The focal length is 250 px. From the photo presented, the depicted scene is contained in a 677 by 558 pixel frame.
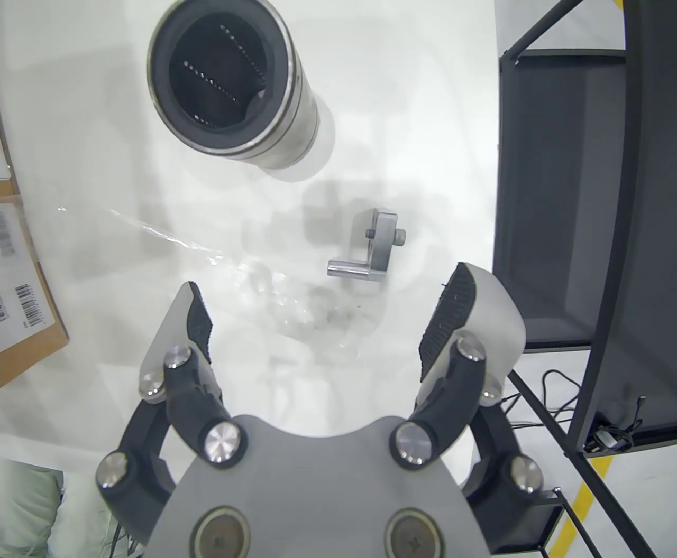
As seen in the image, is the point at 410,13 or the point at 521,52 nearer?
the point at 410,13

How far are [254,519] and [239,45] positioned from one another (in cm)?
14.2

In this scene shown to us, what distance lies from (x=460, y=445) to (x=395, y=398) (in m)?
0.080

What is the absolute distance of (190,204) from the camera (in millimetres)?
161

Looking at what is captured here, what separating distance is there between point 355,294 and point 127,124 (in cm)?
17.9

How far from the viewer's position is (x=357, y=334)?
0.588ft

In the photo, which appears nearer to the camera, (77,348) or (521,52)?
(77,348)

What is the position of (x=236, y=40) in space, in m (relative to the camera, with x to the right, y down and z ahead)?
(-0.034, -0.083, 0.087)

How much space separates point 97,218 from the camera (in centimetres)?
16.9

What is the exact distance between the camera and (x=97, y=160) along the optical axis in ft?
0.515

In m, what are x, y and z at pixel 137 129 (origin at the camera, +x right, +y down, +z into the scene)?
(-0.119, -0.086, 0.149)

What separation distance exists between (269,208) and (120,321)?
0.156m

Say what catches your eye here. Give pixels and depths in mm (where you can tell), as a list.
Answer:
- steel cylindrical bushing [234, 89]: 115 mm
- rack [561, 202]: 614 mm
- crumpled clear plastic wrap [276, 297]
- small metal bracket [375, 250]: 131 mm

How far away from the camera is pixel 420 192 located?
0.477ft

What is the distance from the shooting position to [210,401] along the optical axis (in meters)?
0.070

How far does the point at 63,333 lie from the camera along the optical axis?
0.660 feet

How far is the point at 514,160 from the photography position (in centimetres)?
61.0

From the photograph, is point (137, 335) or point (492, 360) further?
point (137, 335)
